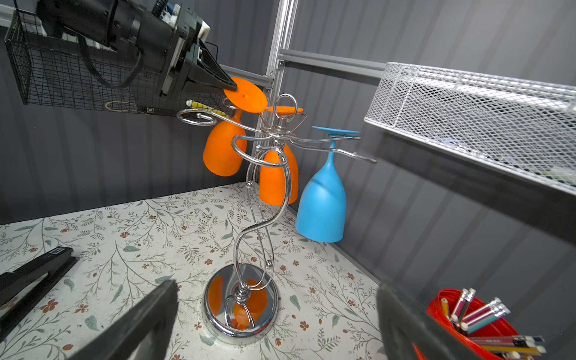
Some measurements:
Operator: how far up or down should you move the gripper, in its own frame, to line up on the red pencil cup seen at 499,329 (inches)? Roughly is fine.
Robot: It's 10 inches down in the gripper's frame.
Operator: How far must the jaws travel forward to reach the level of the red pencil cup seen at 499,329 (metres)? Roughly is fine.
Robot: About 0.11 metres along the axis.
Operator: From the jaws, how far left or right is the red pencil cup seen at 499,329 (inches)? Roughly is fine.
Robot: 14 inches right.
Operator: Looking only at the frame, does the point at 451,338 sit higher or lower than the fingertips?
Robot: The point at 451,338 is lower in the frame.
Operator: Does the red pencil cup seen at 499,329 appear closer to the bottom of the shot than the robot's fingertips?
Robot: Yes.
